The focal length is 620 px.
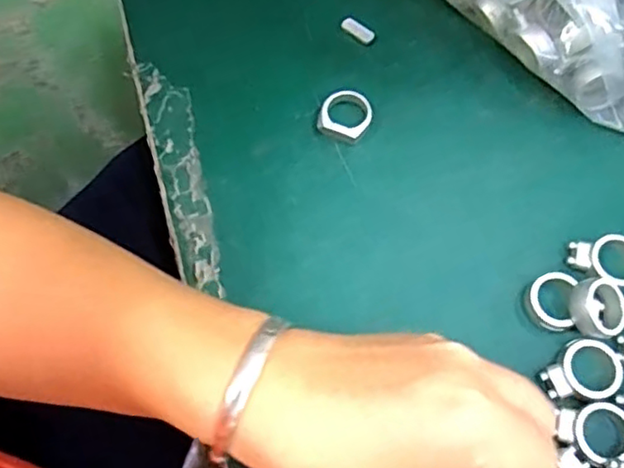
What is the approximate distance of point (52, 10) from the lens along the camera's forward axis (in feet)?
4.47

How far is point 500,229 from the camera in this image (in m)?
0.30

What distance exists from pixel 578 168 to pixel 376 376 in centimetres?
17.8

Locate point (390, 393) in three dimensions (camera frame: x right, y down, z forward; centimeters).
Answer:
(2.5, 5.1, 19.9)

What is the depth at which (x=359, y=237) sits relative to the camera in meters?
0.30

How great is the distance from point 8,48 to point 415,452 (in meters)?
1.41

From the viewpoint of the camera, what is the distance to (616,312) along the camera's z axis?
0.28 metres

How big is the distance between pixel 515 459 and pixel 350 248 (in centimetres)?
13.1

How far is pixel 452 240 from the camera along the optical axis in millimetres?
300

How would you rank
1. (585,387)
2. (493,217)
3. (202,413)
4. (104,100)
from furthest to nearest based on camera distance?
1. (104,100)
2. (493,217)
3. (585,387)
4. (202,413)

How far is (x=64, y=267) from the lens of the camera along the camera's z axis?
244 millimetres

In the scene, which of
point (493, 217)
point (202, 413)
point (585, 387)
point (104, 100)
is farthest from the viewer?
point (104, 100)

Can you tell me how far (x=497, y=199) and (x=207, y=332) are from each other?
0.17 meters

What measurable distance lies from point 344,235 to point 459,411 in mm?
127

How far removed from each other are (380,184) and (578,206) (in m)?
0.10

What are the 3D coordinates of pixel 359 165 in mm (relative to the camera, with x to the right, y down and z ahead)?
(24, -35, 318)

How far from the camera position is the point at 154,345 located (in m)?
0.22

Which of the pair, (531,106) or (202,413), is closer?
(202,413)

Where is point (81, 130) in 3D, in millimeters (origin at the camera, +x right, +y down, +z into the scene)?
(-462, -208, 1260)

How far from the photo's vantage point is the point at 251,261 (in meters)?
0.30

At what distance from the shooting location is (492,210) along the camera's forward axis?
12.08 inches

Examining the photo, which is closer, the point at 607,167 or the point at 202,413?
the point at 202,413

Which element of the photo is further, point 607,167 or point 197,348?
point 607,167
